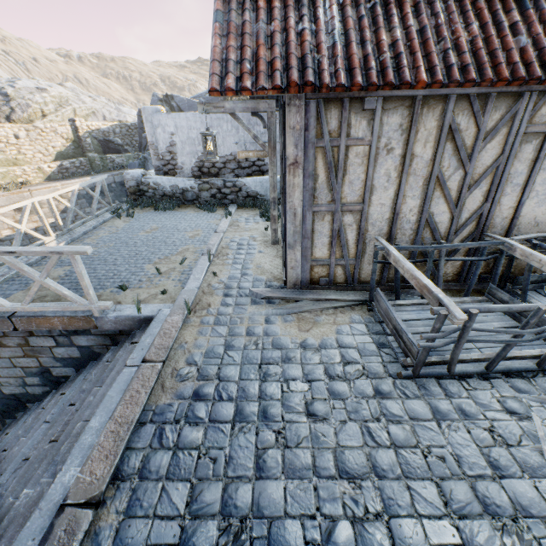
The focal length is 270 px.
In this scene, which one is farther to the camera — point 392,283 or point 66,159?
point 66,159

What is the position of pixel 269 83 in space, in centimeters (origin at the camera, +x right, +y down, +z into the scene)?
(-5, -225, 324)

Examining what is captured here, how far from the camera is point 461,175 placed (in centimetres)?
381

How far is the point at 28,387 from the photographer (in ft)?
17.4

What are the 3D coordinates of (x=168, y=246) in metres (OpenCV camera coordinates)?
(-2.58, -0.64, 6.74)

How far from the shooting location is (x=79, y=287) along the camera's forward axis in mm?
5125

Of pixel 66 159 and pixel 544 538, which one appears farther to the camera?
pixel 66 159

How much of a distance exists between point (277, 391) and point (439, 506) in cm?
161

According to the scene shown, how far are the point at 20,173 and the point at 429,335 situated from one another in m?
20.4

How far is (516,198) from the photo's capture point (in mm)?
3959

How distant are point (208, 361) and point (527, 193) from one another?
5.00 m

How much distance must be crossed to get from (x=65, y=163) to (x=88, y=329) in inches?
676

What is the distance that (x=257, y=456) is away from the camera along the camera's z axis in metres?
2.44

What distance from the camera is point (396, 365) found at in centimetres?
329

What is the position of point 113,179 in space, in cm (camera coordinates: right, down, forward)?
(-990, -578, 1689)

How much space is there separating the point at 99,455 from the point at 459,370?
3.71m

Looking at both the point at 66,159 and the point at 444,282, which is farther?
the point at 66,159

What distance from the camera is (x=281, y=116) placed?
4.12 m

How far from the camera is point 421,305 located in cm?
412

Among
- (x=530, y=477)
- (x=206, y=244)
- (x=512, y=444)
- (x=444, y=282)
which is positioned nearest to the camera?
(x=530, y=477)

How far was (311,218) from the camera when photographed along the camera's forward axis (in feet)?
13.4

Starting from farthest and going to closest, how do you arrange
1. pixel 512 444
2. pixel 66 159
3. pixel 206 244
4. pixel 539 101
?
pixel 66 159 > pixel 206 244 > pixel 539 101 > pixel 512 444

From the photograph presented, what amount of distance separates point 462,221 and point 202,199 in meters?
8.30
